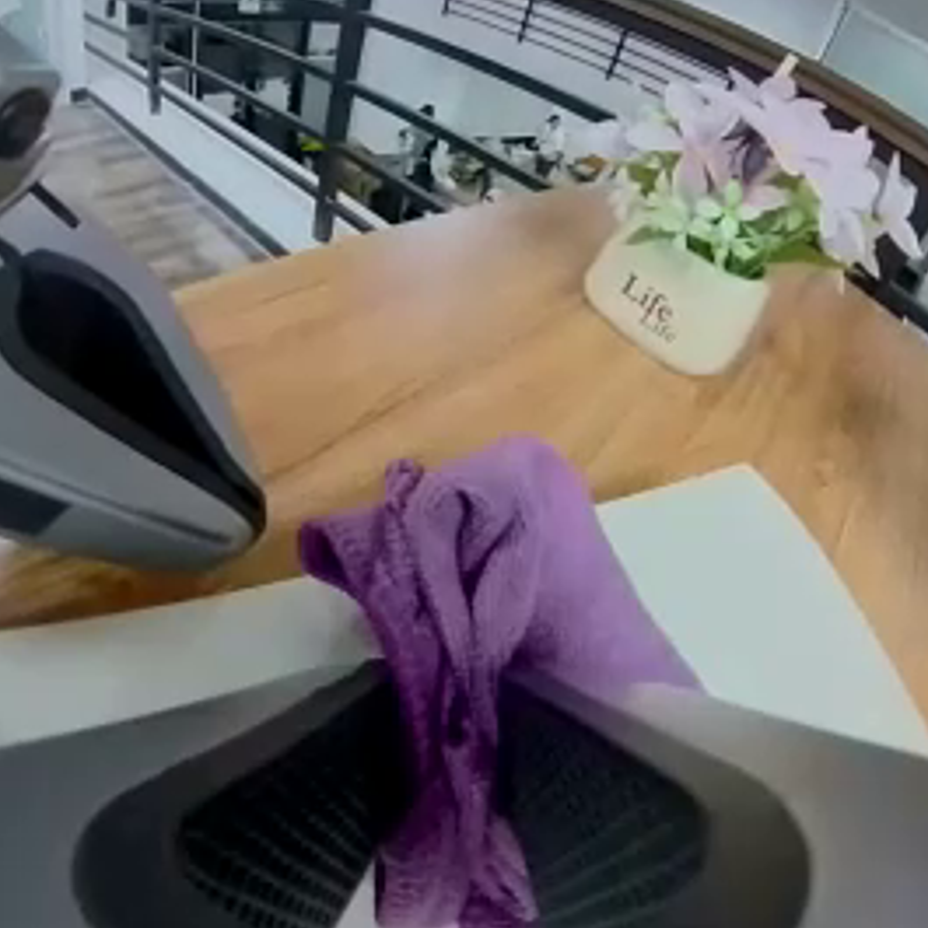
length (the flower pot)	11.9 cm
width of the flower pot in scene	6.9 cm
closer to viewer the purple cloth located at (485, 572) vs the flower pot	the purple cloth
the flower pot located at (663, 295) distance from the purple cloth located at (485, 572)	28.9 cm
